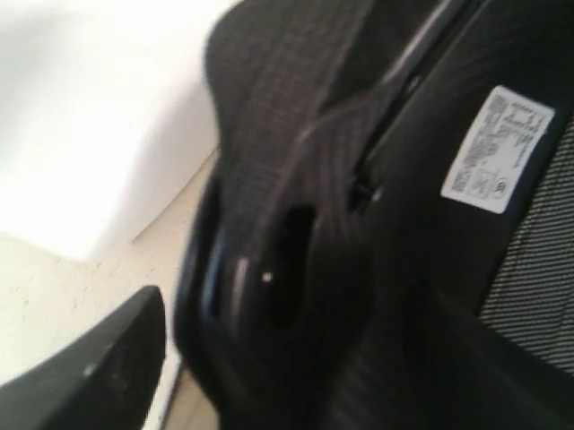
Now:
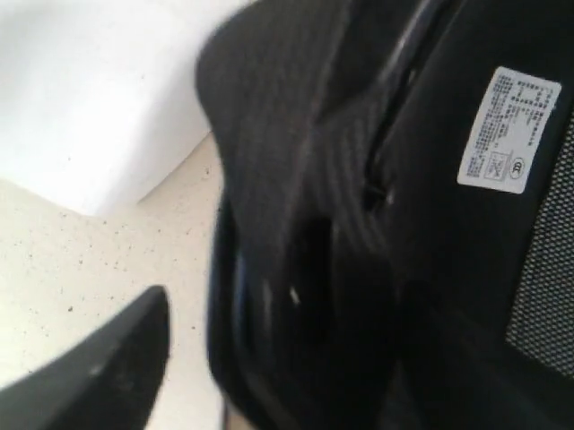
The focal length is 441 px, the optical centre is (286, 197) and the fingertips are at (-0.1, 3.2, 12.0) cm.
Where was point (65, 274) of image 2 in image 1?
[60, 317]
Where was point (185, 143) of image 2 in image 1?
[176, 181]
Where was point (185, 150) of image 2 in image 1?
[176, 188]
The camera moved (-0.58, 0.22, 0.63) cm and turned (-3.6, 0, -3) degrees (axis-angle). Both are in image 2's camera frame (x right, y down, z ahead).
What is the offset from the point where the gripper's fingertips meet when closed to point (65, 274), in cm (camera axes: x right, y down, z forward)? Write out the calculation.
In image 1: (60, 317)
Lens distortion: small
With the camera's turn undone = (60, 317) rotated by (3.6, 0, 3) degrees = (58, 276)
Parallax in x = 58 - 65 = -7 px, too small to triangulate
Depth ≈ 21.1 cm
Right of the camera = (x - centre x) * depth / focal length = (65 - 286) * 21.1 / 441 = -10.6 cm
Down from the camera = (y - centre y) * depth / focal length = (274 - 197) * 21.1 / 441 = 3.7 cm
Offset = (right, down, depth) - fingertips = (-10.6, 3.7, 21.1) - (-0.1, 3.2, 12.0) = (-10.5, 0.5, 9.1) cm
Between the fingers? no
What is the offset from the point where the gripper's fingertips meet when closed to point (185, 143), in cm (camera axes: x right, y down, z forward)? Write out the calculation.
In image 1: (176, 181)
Lens distortion: small
With the camera's turn undone = (176, 181) rotated by (3.6, 0, 3) degrees = (177, 147)
Parallax in x = 177 - 185 = -8 px, too small to triangulate
Depth ≈ 19.3 cm
Right of the camera = (x - centre x) * depth / focal length = (185 - 286) * 19.3 / 441 = -4.4 cm
Down from the camera = (y - centre y) * depth / focal length = (143 - 197) * 19.3 / 441 = -2.4 cm
Offset = (right, down, depth) - fingertips = (-4.4, -2.4, 19.3) - (-0.1, 3.2, 12.0) = (-4.3, -5.6, 7.3) cm
Between the fingers? no
